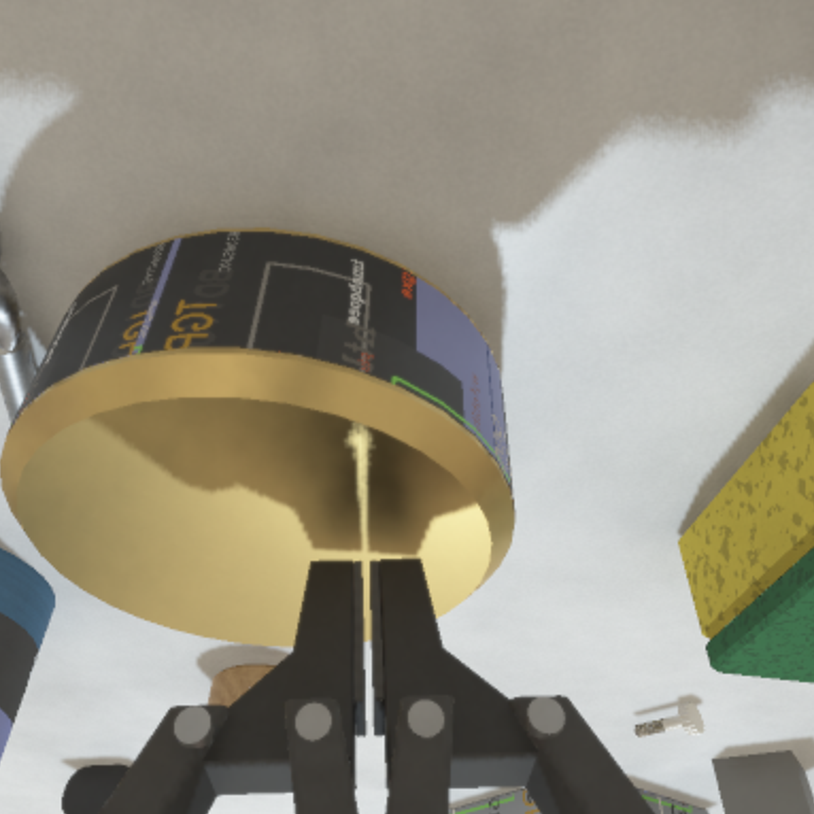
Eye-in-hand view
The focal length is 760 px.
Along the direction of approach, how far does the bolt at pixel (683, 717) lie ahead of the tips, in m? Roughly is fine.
0.04
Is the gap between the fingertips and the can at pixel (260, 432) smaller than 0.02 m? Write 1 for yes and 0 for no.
0
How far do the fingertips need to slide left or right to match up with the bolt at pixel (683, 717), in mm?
105 right
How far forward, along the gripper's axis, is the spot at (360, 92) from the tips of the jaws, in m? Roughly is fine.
0.04
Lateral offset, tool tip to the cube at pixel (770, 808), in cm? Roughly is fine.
15 right
